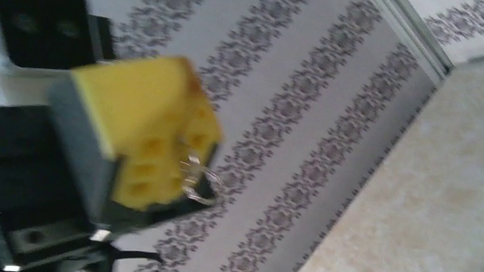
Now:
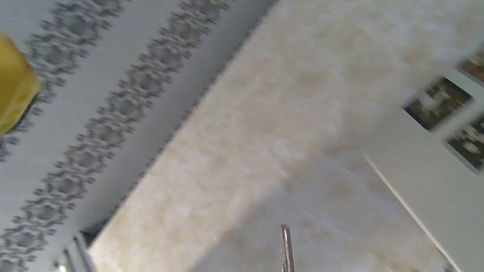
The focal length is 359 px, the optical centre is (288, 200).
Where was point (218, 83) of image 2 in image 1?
[361, 196]
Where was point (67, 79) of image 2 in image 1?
[236, 197]
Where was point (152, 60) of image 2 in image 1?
[302, 177]
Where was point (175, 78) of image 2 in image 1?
[321, 191]
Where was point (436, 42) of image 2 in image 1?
out of view
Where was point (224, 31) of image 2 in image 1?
[365, 148]
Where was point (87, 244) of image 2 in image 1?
out of view
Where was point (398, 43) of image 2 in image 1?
out of view
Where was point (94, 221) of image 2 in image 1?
out of view
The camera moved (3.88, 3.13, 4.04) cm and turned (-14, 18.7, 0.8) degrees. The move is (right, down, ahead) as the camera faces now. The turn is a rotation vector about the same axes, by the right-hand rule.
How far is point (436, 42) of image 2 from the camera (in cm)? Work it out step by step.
Match in image 1: out of view, so can't triangulate
Depth ~ 41.1 cm
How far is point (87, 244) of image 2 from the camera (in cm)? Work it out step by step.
Match in image 1: out of view, so can't triangulate
Depth ~ 65.0 cm
